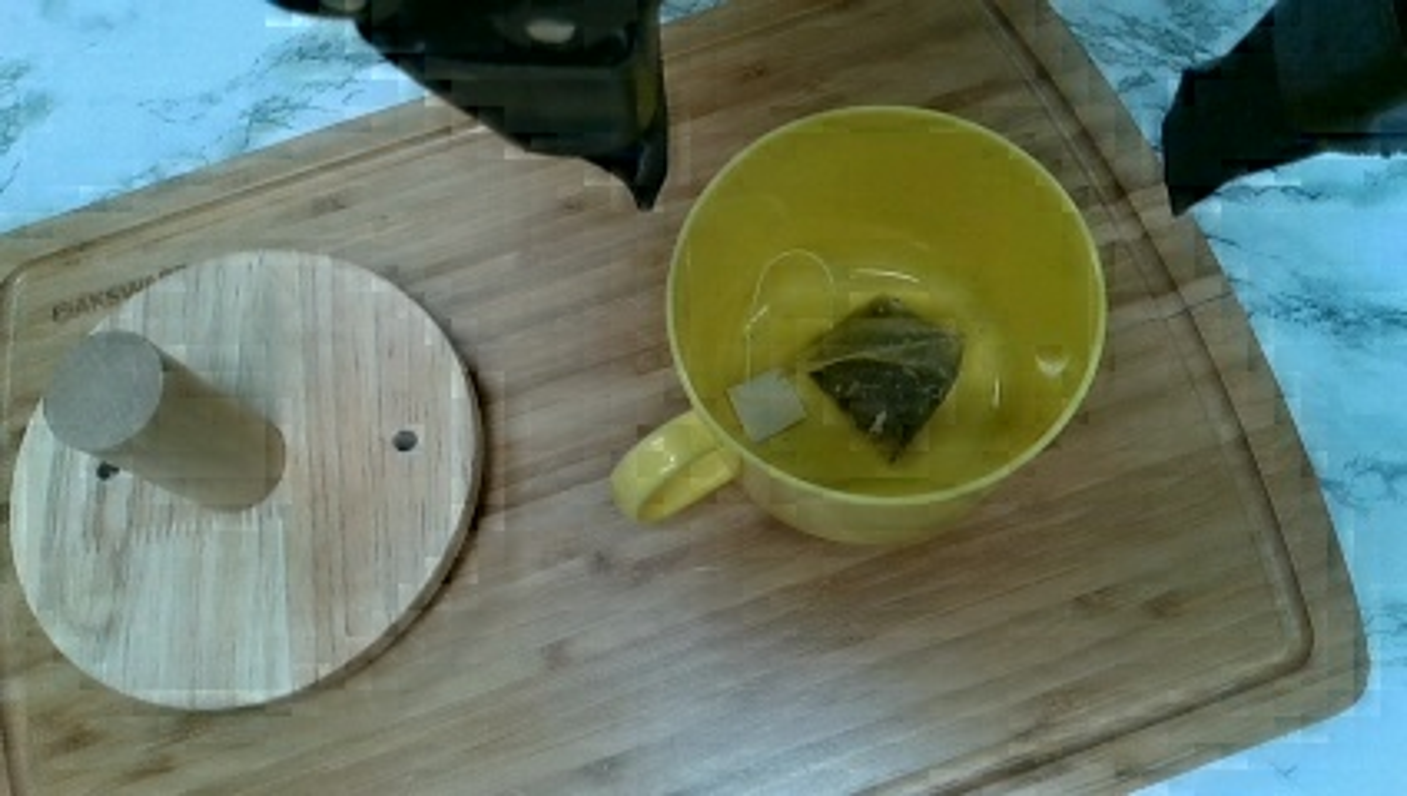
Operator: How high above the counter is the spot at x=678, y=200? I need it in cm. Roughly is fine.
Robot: 2 cm.
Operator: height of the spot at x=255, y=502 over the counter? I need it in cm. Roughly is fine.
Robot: 5 cm.
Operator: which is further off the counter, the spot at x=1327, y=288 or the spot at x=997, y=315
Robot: The spot at x=997, y=315.
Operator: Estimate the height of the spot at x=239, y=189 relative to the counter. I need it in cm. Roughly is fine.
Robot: 2 cm.
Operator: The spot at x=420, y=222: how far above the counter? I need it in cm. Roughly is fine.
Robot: 2 cm.
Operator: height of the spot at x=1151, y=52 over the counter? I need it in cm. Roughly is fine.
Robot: 0 cm.
